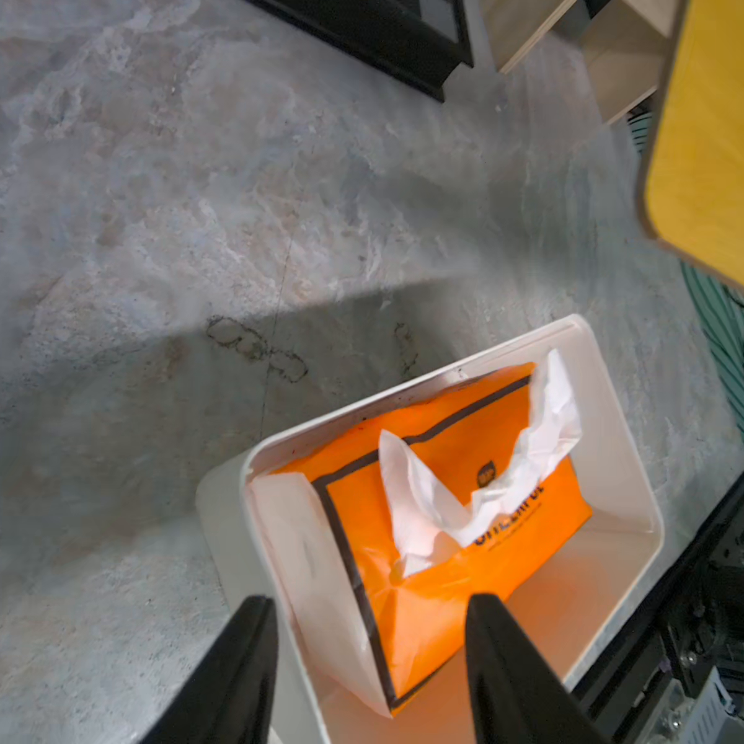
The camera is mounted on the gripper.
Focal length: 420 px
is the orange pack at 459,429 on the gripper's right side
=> Yep
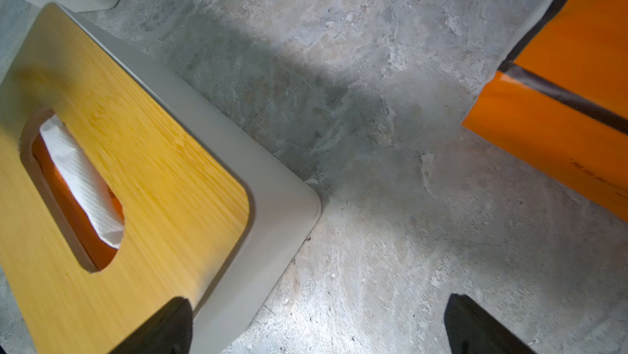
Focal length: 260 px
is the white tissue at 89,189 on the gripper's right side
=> Nope
